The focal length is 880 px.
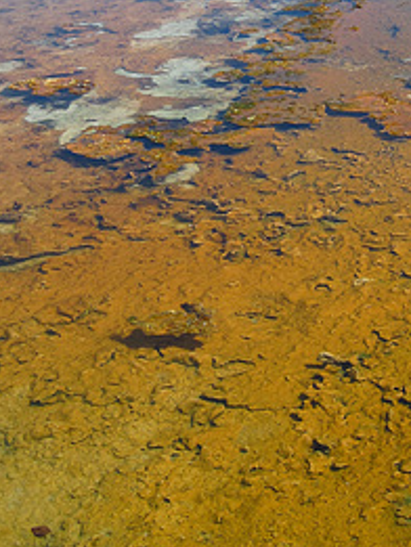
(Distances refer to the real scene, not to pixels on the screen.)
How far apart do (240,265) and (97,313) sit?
1.31 feet

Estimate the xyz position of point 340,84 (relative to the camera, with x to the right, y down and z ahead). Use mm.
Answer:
(543, -755, 3475)

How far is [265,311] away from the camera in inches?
85.8

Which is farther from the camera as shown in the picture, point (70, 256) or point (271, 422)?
point (70, 256)

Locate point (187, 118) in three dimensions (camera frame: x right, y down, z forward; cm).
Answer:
(-7, -58, 327)

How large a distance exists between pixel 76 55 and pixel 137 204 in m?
1.57

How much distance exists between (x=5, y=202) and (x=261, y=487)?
1442 millimetres

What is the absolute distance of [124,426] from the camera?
1.89 meters

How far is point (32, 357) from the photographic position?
6.93ft

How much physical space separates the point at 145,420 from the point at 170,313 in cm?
38

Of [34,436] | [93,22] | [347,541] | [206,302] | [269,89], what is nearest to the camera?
[347,541]

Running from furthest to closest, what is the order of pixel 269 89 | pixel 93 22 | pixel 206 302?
pixel 93 22
pixel 269 89
pixel 206 302

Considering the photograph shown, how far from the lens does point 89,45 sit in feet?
13.6

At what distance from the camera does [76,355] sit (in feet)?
6.90

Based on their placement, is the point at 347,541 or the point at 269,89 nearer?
the point at 347,541

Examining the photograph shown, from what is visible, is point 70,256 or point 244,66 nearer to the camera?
point 70,256

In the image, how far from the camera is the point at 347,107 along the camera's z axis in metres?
3.25

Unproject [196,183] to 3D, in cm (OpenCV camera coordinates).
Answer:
(-3, -29, 280)

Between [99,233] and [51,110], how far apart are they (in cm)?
105

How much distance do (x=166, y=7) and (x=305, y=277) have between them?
277cm

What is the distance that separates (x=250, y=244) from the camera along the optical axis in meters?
2.45

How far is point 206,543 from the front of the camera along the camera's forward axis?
63.8 inches

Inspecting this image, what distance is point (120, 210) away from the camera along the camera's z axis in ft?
8.84
